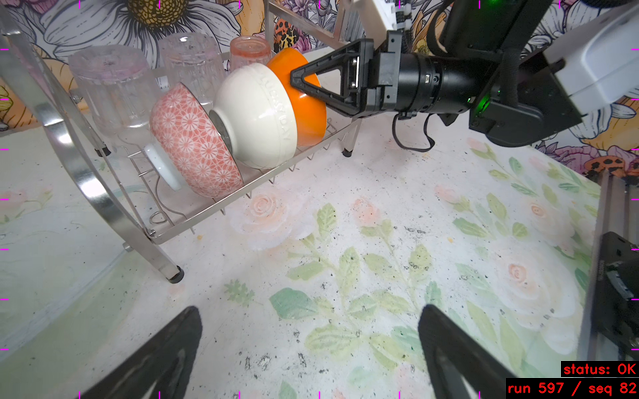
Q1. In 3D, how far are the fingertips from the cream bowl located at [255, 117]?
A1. About 18.3 cm.

